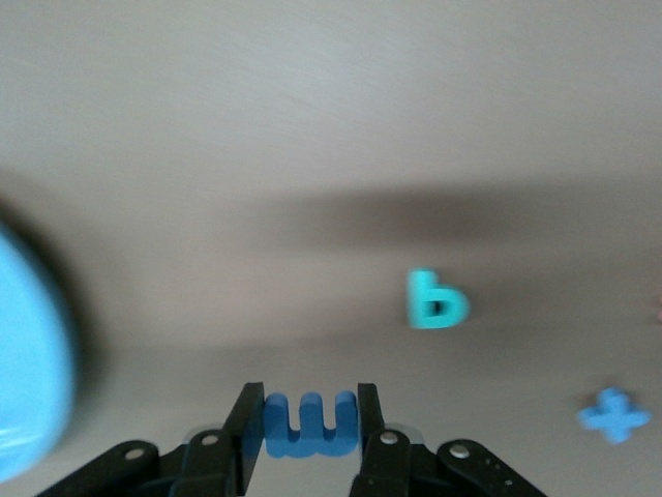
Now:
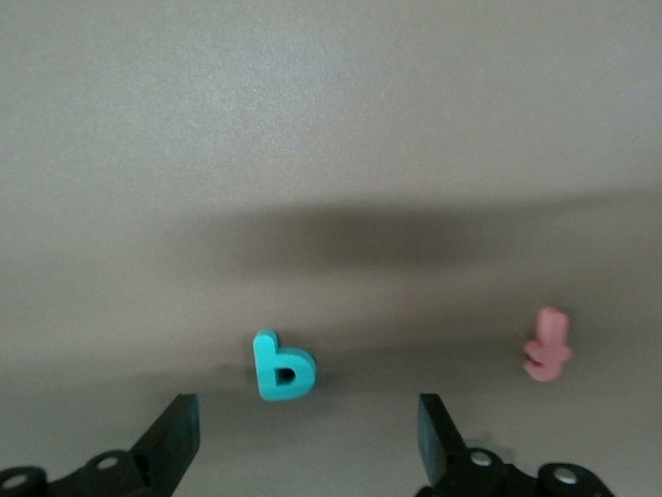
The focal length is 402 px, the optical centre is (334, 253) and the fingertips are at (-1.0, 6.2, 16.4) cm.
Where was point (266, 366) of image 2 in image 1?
[424, 298]
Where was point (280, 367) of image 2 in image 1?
[436, 299]
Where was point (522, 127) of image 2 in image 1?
out of view
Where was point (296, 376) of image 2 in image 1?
[452, 307]
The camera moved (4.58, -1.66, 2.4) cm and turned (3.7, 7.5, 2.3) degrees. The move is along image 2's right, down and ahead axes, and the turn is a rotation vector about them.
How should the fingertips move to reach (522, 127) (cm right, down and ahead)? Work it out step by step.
Match in image 1: out of view, so can't triangulate
Depth by eye ~ 16.5 cm
Right of the camera = (x - centre x) * depth / focal length = (522 - 334) * 16.5 / 402 = 7.7 cm
Down from the camera = (y - centre y) * depth / focal length = (127 - 253) * 16.5 / 402 = -5.2 cm
From the fingertips = (right, down, depth) - fingertips = (7.7, -5.2, 16.5) - (-1.0, 6.2, 16.4) = (8.7, -11.4, 0.1) cm
Between the fingers? no
